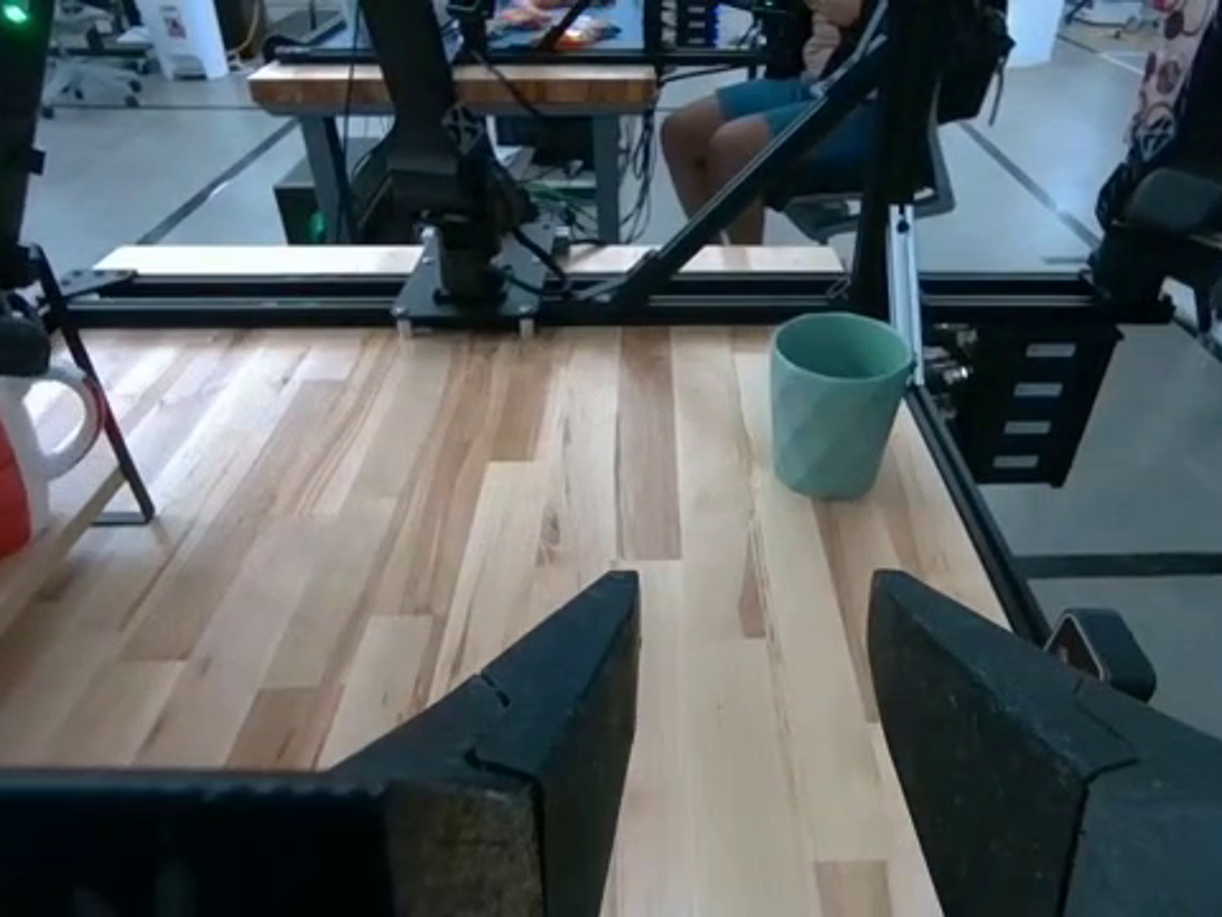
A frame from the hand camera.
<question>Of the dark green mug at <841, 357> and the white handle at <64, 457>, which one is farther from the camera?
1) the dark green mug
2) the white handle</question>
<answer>1</answer>
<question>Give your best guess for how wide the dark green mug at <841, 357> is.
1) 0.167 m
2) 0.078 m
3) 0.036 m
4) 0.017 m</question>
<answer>2</answer>
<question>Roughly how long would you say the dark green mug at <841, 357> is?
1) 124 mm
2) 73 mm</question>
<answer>1</answer>
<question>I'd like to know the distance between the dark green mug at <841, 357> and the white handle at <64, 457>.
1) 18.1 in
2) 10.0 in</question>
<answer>1</answer>
